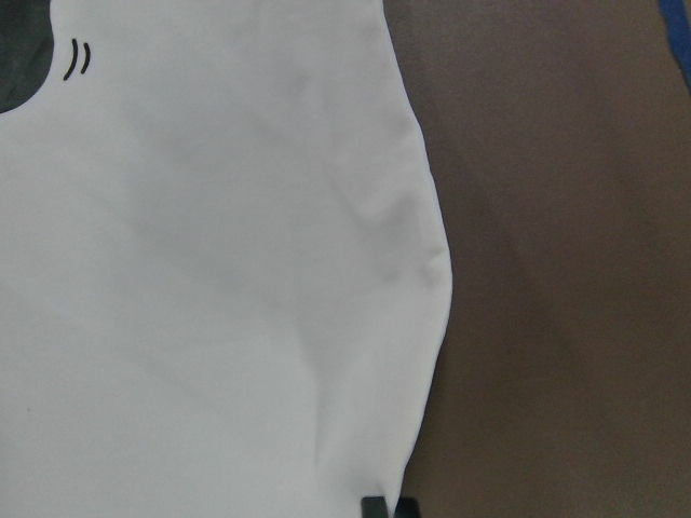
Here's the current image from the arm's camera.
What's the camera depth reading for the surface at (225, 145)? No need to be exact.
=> Relative to the camera, the surface at (225, 145) sits at a depth of 9in.
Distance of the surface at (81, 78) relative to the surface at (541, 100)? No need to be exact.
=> The segment joining the surface at (541, 100) and the surface at (81, 78) has a length of 9in.
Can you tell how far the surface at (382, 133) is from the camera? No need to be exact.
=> By my estimate, the surface at (382, 133) is 9in from the camera.
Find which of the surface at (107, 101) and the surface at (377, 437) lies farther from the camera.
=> Of the surface at (107, 101) and the surface at (377, 437), the more remote from the camera is the surface at (107, 101).
